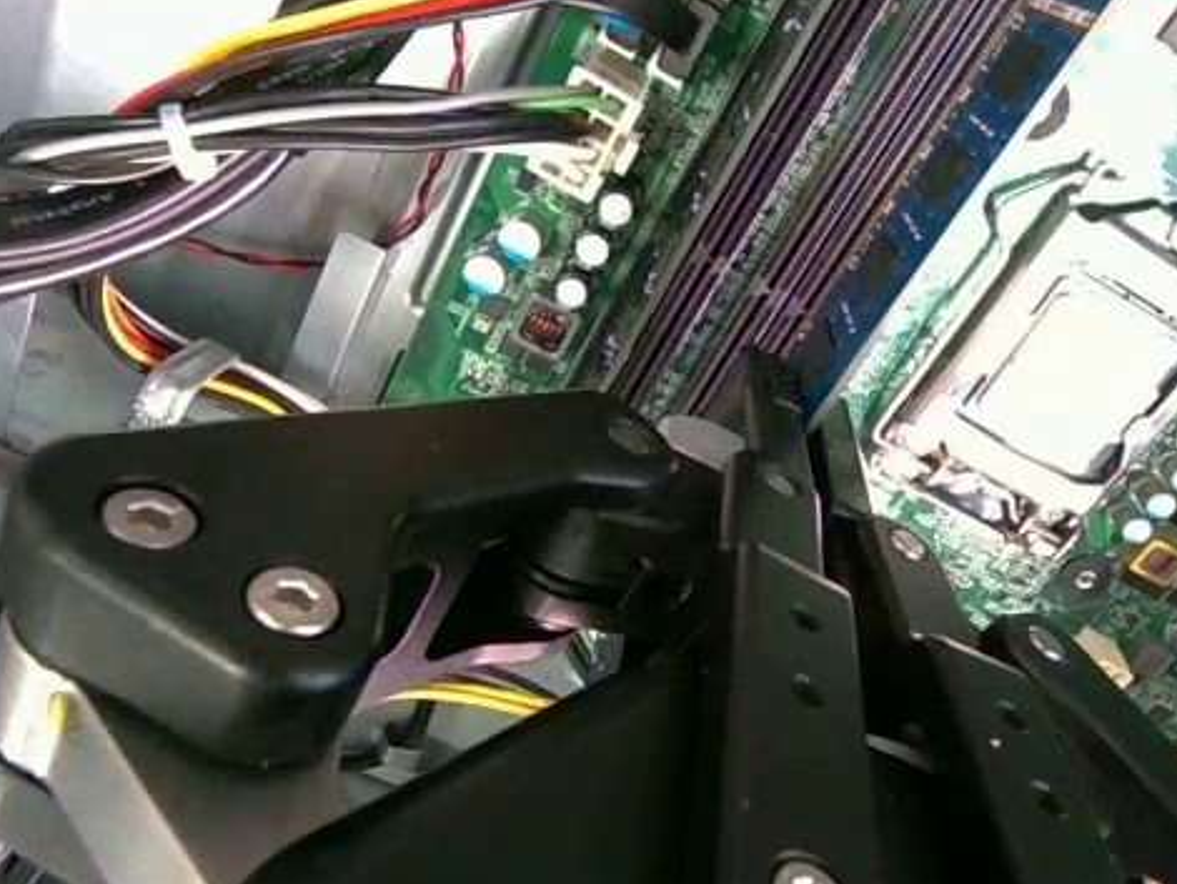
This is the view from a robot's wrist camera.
Please work out how wide the processor socket is.
=> My estimate is 2.6 inches.
